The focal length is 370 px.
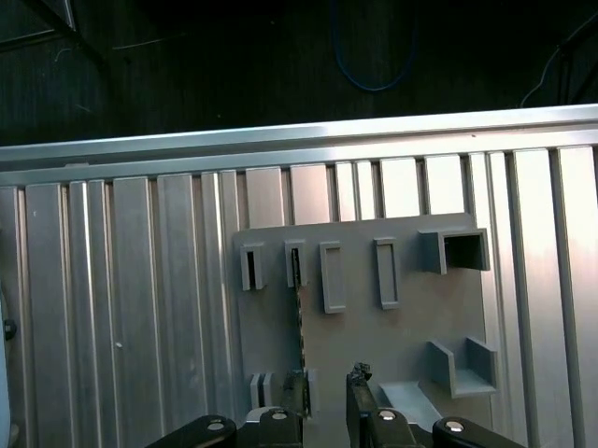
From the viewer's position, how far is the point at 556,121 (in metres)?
0.324

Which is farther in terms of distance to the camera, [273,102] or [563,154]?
[273,102]

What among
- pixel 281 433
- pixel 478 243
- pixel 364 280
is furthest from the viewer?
pixel 364 280

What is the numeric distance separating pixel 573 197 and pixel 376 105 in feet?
2.843

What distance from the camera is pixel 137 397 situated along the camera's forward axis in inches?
12.73

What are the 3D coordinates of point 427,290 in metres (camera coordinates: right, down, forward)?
(0.111, 0.053, 0.316)

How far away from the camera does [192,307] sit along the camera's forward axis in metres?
0.323

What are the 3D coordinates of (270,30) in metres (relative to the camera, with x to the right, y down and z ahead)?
(-0.083, -0.613, 1.133)

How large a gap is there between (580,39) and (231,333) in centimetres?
132.1

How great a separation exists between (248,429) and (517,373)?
29.5 cm

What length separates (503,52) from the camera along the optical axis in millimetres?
1115

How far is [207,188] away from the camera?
1.074 feet

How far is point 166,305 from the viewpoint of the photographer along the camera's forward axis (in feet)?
1.060

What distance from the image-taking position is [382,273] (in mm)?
308

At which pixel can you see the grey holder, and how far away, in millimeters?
(410, 336), 315 millimeters

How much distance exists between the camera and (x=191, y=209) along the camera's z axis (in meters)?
0.326

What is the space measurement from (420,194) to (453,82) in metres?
0.963

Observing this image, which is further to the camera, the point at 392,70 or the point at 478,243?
the point at 392,70
